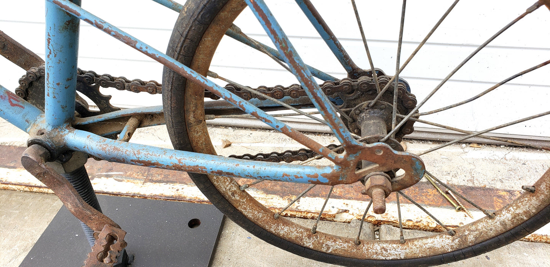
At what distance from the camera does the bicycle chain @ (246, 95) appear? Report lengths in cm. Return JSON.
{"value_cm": 50.6}
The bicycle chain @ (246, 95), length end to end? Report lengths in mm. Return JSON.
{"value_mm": 380}
